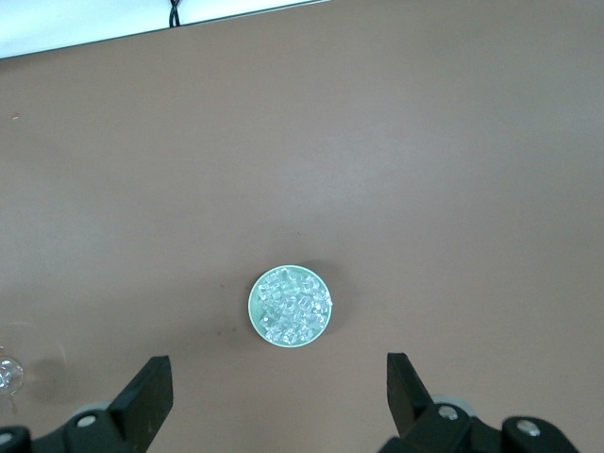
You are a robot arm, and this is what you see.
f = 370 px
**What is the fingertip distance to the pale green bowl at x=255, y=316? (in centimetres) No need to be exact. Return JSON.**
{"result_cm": 45}

